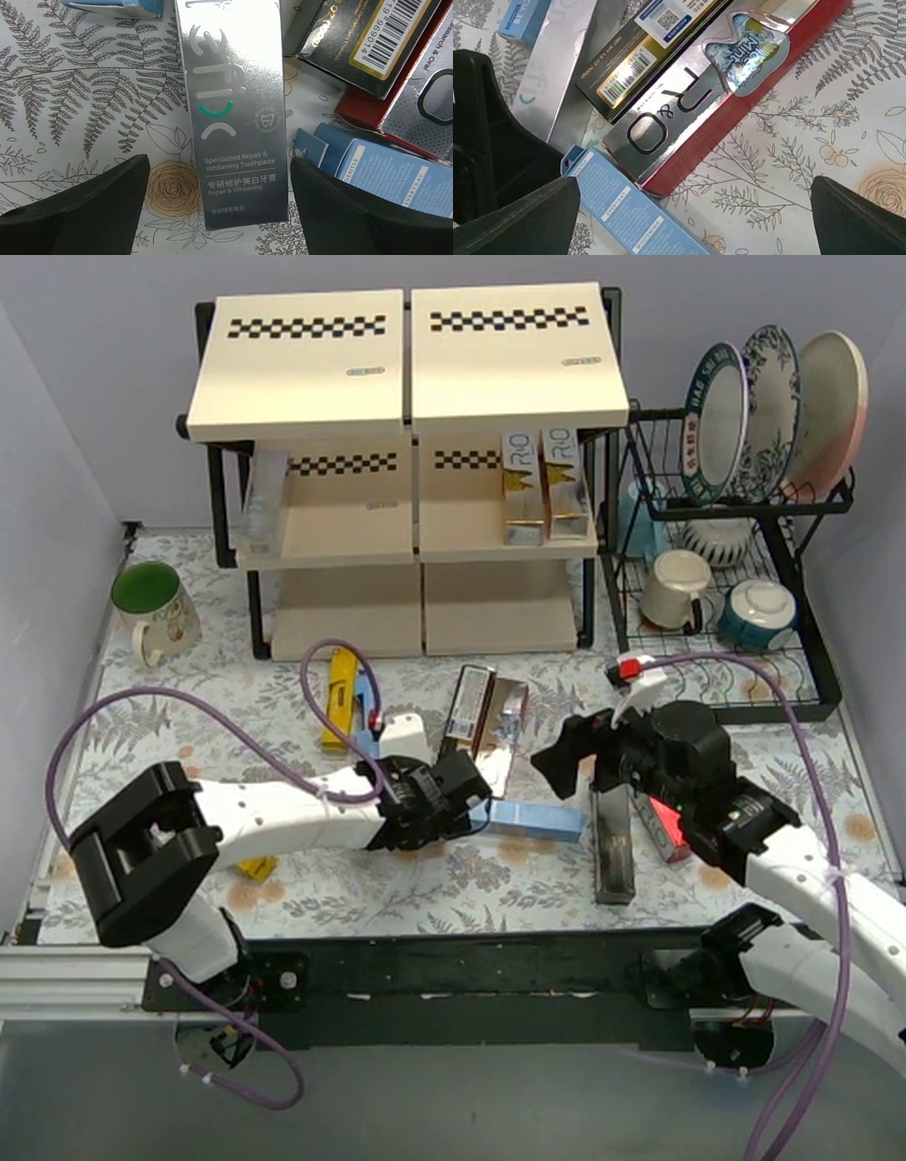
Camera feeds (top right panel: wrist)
Does the end effector have to travel left to line up with the red carton located at (713, 100)?
1. Yes
2. No
2.
How far ahead of your fingertips is the red carton located at (713, 100), counting only the way the gripper faces?
1. 10.2 cm
2. 21.8 cm
3. 14.9 cm
1.
